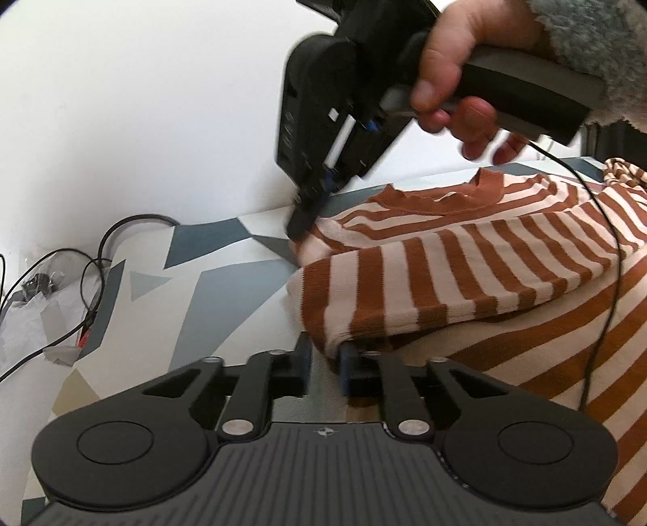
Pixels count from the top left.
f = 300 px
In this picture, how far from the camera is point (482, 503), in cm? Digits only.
3.5
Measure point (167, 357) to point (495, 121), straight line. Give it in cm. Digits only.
27.2
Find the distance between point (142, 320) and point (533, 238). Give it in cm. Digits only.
34.8
